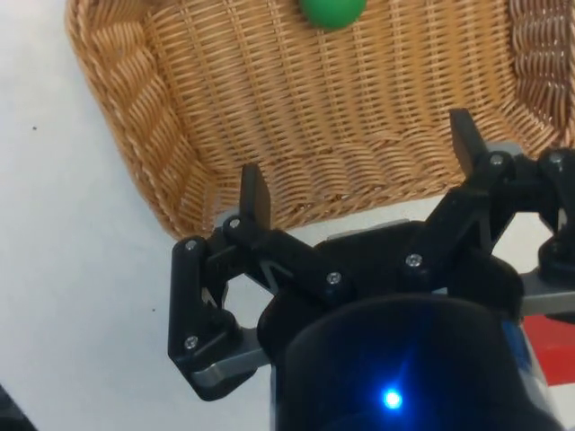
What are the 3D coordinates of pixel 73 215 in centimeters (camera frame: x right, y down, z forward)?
(-17.6, -0.8, 44.8)

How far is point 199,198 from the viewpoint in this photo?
400 millimetres

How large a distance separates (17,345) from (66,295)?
3.16 inches

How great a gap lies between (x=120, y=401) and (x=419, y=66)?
426 millimetres

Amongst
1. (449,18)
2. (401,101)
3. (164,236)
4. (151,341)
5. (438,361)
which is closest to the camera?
(438,361)

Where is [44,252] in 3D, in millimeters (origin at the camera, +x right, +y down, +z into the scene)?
(-206, 23, 465)

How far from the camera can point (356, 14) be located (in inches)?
13.68

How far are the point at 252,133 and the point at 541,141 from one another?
198mm

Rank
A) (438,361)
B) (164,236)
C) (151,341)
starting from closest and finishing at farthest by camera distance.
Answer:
(438,361), (164,236), (151,341)

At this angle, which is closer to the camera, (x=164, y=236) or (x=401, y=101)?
(x=401, y=101)

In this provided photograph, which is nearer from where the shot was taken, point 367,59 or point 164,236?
point 367,59

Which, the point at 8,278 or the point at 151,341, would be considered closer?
the point at 8,278

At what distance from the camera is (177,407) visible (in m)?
0.563

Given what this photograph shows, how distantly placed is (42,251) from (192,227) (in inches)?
6.26

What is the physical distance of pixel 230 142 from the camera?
15.78 inches

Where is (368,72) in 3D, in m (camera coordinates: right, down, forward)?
(0.055, -0.106, 0.380)

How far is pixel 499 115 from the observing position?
15.62 inches

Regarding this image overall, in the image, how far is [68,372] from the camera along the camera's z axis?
1.753 feet

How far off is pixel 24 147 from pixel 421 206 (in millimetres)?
314

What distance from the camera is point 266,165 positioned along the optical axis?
41.0cm

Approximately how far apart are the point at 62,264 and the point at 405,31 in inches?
13.13

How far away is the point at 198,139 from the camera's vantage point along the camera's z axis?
1.306 ft

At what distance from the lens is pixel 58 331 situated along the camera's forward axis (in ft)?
1.668
